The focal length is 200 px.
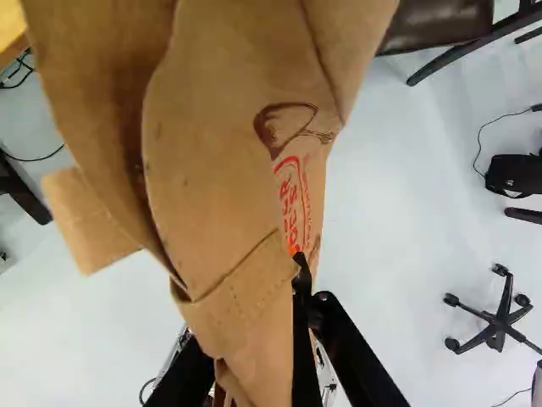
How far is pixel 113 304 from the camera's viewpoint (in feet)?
3.557

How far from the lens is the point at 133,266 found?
3.449 ft

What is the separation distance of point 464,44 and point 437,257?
1.053 metres

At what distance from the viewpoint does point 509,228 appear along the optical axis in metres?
1.205

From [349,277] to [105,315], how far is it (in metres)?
1.382

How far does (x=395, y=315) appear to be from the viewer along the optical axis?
126.5 cm

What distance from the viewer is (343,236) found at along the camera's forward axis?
44.14 inches

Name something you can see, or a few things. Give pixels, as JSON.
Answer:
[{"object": "bag", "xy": [223, 126]}]

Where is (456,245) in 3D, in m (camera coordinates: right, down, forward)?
(1.061, 0.202, 1.195)

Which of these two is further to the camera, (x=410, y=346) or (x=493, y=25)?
(x=410, y=346)

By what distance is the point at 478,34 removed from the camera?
57.1 cm

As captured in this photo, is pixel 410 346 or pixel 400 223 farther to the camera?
pixel 410 346

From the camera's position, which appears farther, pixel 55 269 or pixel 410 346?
pixel 410 346

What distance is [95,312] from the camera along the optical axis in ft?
3.558

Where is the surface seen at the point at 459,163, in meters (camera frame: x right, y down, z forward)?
(0.981, -0.264, 1.087)

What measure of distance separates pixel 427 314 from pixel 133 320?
5.818ft

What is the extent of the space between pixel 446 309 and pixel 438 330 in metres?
0.164

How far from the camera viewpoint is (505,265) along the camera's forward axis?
49.51 inches
